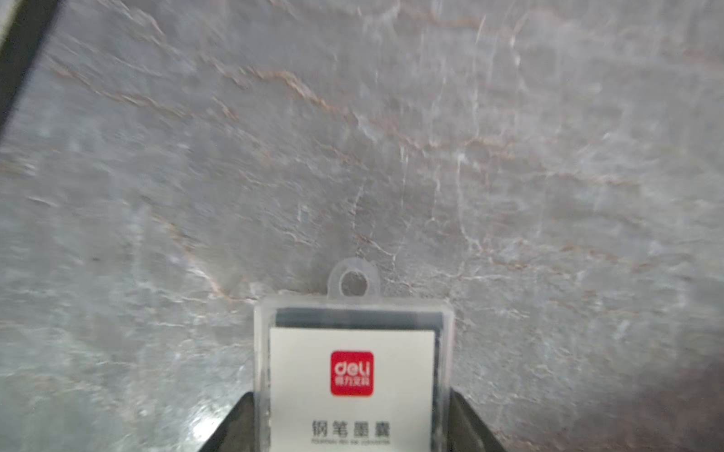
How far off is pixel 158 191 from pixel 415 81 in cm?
11.8

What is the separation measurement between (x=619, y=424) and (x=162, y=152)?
24.1cm

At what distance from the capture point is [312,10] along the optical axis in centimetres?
12.9

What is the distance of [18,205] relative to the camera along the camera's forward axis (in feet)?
0.39

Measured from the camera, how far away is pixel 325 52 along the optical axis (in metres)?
0.13

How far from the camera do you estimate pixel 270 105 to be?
0.13m

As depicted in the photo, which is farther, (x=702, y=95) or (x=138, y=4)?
(x=702, y=95)

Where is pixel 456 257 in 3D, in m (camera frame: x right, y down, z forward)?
(0.043, 0.014, 0.140)

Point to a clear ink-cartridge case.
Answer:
[352, 332]

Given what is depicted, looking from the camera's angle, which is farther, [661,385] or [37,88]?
[661,385]

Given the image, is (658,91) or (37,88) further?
(658,91)

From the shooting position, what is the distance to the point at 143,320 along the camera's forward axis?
12.7 centimetres

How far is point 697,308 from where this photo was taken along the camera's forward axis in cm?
15.3

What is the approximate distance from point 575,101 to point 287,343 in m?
0.15

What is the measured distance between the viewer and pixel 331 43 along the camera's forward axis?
130mm

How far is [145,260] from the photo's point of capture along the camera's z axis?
0.414 ft

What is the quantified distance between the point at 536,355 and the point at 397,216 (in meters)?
0.09

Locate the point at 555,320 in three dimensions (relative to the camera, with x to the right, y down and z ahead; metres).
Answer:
(0.090, 0.042, 0.146)
